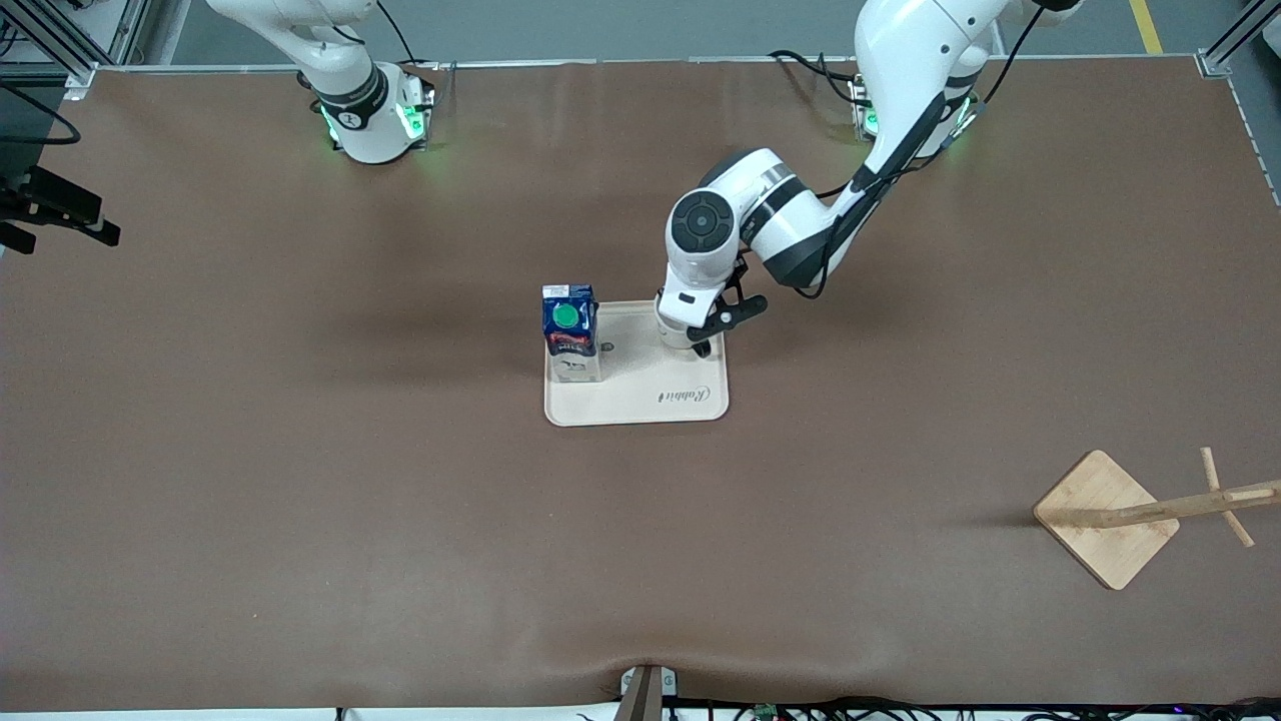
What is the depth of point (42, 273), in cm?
121.2
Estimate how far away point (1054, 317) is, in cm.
114.7
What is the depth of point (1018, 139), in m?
1.280
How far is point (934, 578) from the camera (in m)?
0.997
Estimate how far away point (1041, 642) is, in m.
0.966
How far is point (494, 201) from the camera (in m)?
1.250
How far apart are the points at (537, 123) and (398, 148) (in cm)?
27.3
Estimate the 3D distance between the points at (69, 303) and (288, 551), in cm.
64.3
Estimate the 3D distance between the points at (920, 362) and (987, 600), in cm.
38.3
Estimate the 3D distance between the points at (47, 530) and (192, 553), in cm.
24.2
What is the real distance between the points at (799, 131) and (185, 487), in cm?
125.7
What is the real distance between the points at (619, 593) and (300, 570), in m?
0.497
